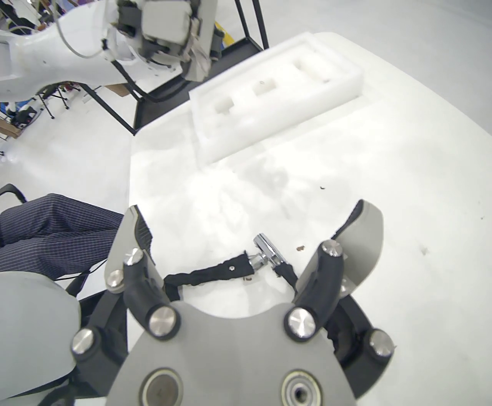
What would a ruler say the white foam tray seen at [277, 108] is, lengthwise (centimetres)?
about 31.0 cm
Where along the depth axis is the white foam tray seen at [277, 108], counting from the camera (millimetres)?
about 314 mm
